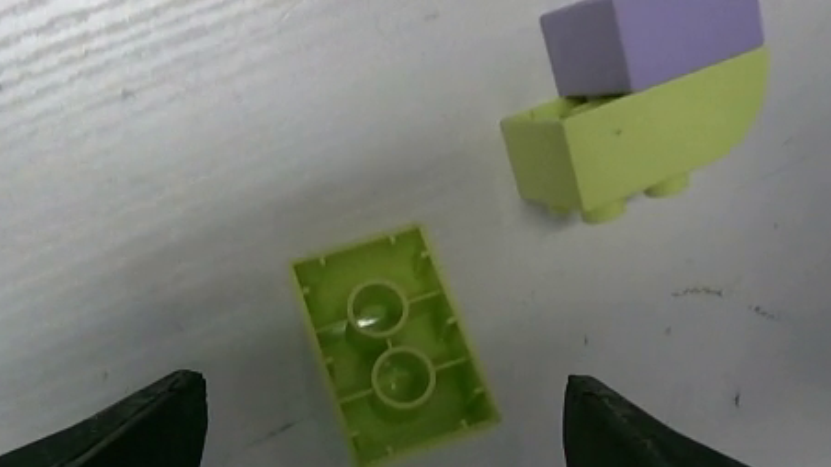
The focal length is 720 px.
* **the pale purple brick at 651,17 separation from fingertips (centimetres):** 9
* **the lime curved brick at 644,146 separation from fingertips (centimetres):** 7
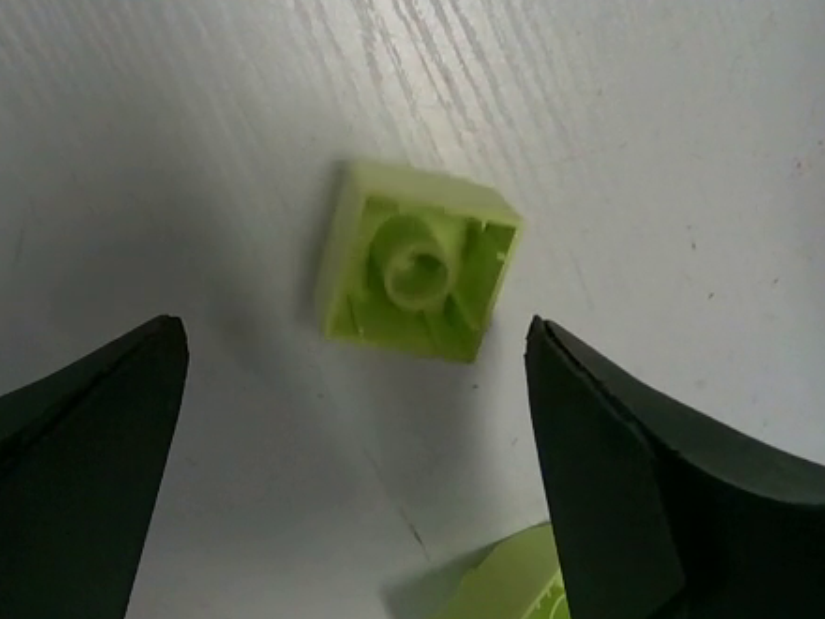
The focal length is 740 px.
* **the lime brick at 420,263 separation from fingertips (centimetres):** 2
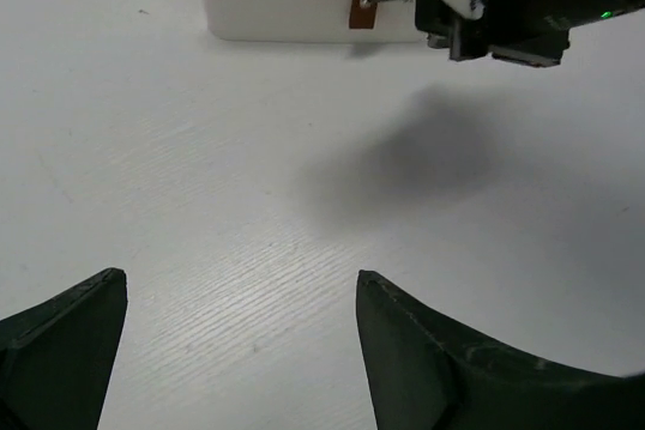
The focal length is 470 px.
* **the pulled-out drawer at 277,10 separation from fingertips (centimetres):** 31
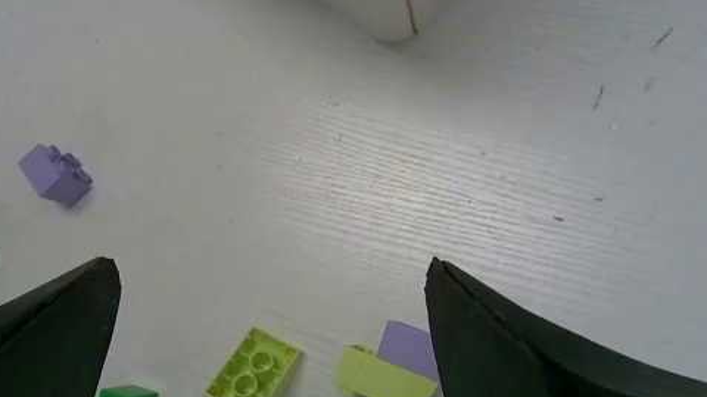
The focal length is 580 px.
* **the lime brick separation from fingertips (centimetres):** 17
